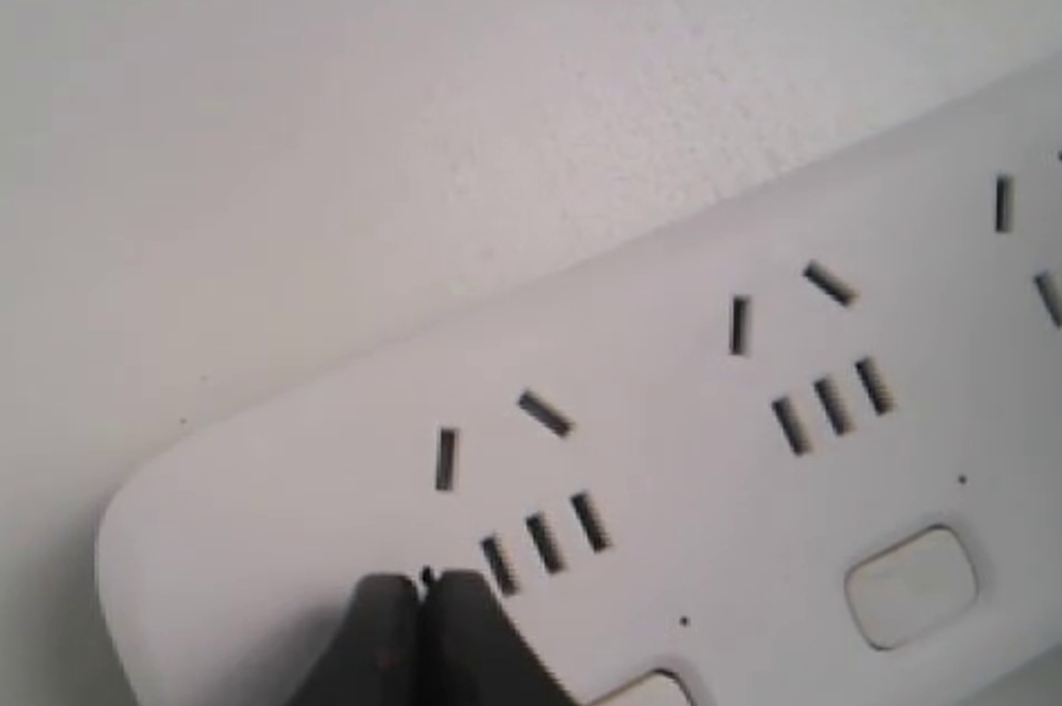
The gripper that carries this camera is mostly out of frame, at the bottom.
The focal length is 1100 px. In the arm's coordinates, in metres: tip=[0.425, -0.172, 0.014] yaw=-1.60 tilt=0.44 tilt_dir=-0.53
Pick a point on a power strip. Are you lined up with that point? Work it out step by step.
Power strip: pixel (775, 466)
Where the gripper would land: (360, 637)
Offset right in the picture ≈ 0.048 m
Offset up in the picture ≈ 0.025 m
Picture right, in the arm's axes = (cos(yaw), sin(yaw)) = (cos(-1.60), sin(-1.60)) = (-0.029, -1.000)
Picture up, in the arm's axes = (-sin(yaw), cos(yaw)) = (1.000, -0.029)
Move = offset right · picture right + offset up · picture up = 0.048 · (-0.029, -1.000) + 0.025 · (1.000, -0.029) = (0.024, -0.049) m
Goal = tip + move = (0.425, -0.172) + (0.024, -0.049) = (0.449, -0.221) m
Length of the move = √(0.024² + (-0.049)²) = 0.055 m
Lined up (within 0.02 m)? 0.055 ≥ 0.02, so no
